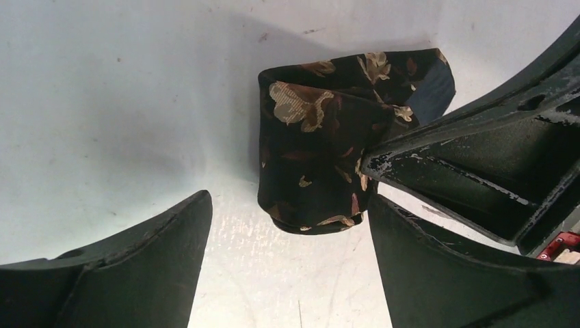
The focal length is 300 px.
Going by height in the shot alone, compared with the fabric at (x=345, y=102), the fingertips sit lower.
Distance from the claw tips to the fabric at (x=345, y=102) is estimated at 56 mm.
